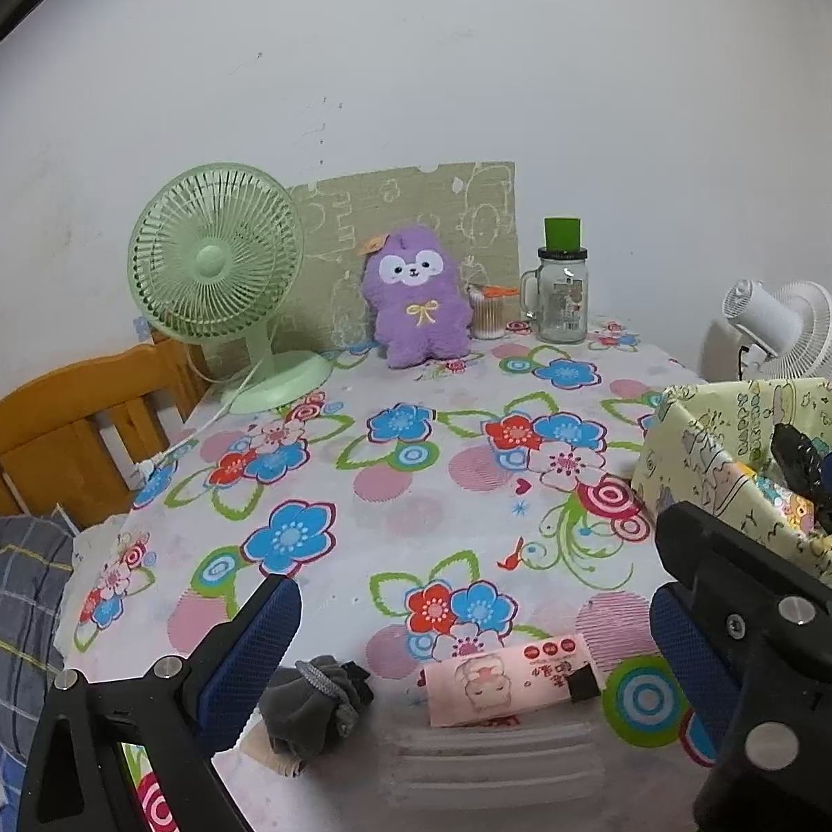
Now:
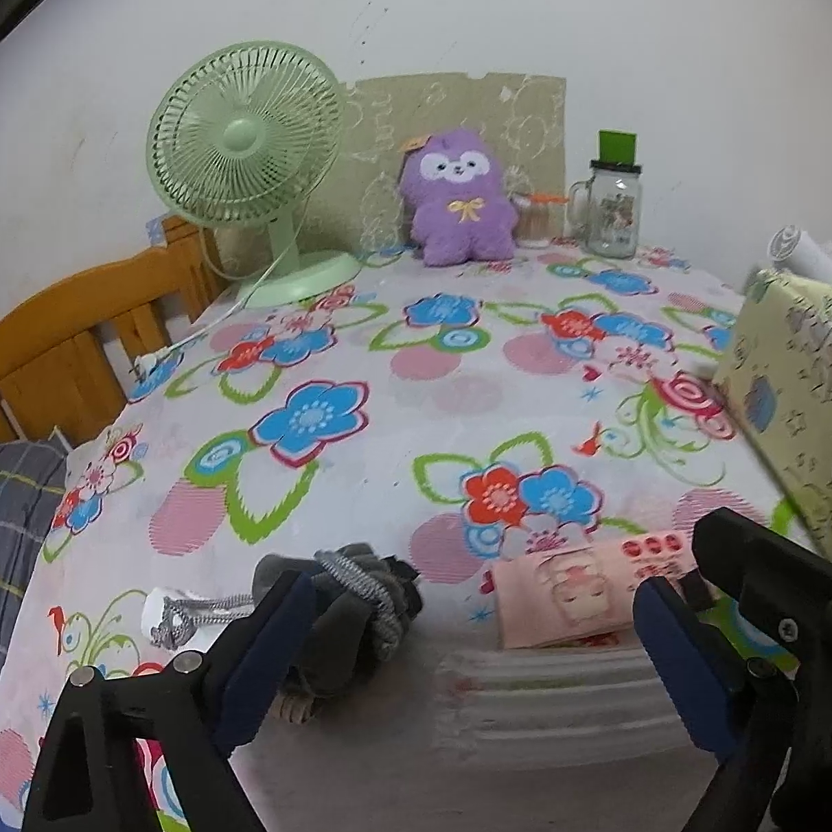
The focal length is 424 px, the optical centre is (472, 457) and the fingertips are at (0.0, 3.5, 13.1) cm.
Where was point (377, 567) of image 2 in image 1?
[338, 673]
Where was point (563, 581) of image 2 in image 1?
[474, 679]
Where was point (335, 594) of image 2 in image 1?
[309, 694]
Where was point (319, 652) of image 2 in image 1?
[299, 731]
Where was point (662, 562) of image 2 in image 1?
[556, 662]
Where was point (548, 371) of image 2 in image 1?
[485, 487]
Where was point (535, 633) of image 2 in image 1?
[452, 717]
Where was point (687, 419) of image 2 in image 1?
[604, 525]
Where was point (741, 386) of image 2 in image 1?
[652, 492]
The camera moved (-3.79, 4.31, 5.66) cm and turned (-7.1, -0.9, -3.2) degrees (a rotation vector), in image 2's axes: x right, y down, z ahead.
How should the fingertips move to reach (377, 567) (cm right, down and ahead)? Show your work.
In image 1: (338, 673)
Lens distortion: too large to triangulate
Estimated depth: about 14.3 cm
Right of the camera = (x - centre x) * depth / focal length = (377 - 472) * 14.3 / 424 = -3.2 cm
Down from the camera = (y - centre y) * depth / focal length = (567 - 457) * 14.3 / 424 = 3.7 cm
From the fingertips = (right, down, depth) - fingertips = (-3.2, 3.7, 14.3) - (0.0, 3.5, 13.1) = (-3.2, 0.2, 1.2) cm
Between the fingers? maybe
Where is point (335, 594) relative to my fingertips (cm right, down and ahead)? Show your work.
In image 1: (309, 694)
Lens distortion: too large to triangulate
Estimated depth: about 12.9 cm
Right of the camera: about -4.5 cm
Down from the camera: about 4.5 cm
From the fingertips = (right, down, depth) - fingertips = (-4.5, 4.5, 12.9) - (0.0, 3.5, 13.1) = (-4.5, 1.0, -0.2) cm
Between the fingers? maybe
